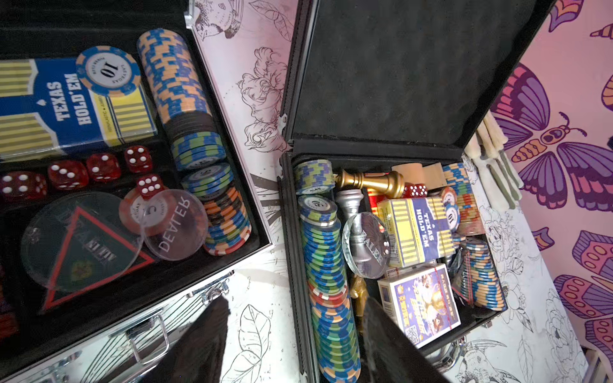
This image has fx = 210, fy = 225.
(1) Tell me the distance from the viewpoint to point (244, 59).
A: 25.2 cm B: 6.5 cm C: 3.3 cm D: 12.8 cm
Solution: A: 25.2 cm
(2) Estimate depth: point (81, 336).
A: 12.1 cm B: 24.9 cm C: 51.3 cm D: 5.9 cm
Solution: A: 12.1 cm
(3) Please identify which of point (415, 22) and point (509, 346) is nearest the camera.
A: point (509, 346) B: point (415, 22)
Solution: B: point (415, 22)
